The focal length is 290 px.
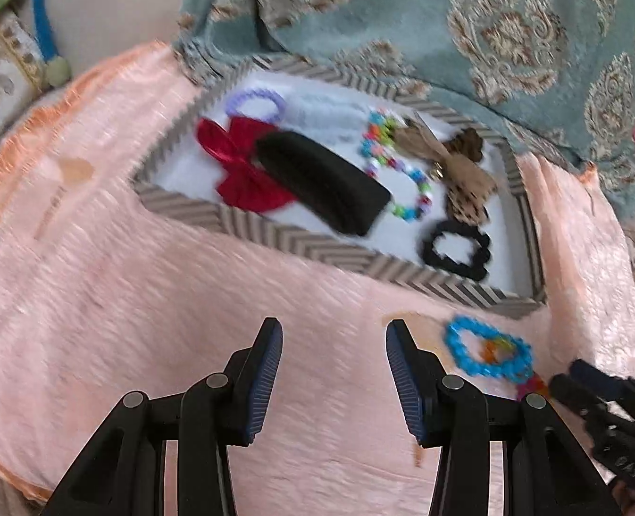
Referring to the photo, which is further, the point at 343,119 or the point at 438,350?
the point at 343,119

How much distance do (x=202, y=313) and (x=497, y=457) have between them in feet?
0.74

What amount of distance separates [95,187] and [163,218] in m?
0.10

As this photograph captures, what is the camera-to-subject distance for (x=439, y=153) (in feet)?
0.82

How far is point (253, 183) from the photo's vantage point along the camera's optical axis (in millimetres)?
209

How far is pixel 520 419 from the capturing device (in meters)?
0.06

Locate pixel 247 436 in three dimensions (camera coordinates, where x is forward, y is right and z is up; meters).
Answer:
(0.064, -0.019, -0.046)

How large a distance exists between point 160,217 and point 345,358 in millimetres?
171

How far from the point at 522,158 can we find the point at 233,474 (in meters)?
0.45

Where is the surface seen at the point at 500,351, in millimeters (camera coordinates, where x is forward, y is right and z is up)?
(176, 135, -69)

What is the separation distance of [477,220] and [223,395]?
0.25m

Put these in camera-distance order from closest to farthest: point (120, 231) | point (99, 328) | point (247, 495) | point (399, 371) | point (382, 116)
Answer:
1. point (399, 371)
2. point (247, 495)
3. point (99, 328)
4. point (120, 231)
5. point (382, 116)

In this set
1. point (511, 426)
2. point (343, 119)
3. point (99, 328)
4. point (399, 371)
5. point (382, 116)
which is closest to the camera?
point (511, 426)

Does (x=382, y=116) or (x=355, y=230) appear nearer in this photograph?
(x=355, y=230)

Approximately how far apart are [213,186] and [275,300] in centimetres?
11.0

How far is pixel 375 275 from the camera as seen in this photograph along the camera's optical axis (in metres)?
0.20

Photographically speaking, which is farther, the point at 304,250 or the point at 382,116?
the point at 382,116

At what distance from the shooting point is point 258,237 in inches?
7.60

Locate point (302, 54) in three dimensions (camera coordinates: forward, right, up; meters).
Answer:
(0.325, -0.024, 0.276)

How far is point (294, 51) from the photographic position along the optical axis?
0.32 m

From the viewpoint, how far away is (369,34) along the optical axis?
0.30 metres

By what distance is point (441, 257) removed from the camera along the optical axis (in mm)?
207

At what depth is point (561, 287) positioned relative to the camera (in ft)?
0.65
